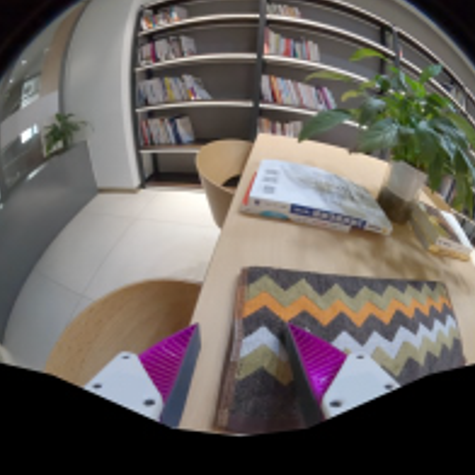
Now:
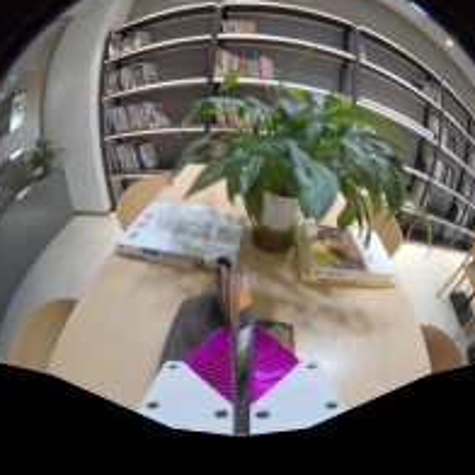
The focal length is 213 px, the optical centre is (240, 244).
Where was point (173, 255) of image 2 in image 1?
[333, 215]
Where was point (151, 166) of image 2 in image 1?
[187, 141]
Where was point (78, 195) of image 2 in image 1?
[103, 171]
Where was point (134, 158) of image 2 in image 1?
[169, 132]
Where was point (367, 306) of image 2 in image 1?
[463, 273]
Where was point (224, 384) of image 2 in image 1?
on the gripper
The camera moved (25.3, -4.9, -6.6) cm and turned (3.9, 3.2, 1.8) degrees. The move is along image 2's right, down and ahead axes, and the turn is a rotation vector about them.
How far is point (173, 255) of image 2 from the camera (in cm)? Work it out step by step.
In image 1: (333, 215)
Lens distortion: too large to triangulate
Depth ≈ 38.6 cm
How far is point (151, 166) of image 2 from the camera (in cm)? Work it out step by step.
In image 1: (187, 141)
Lens distortion: too large to triangulate
Depth ≈ 178.0 cm
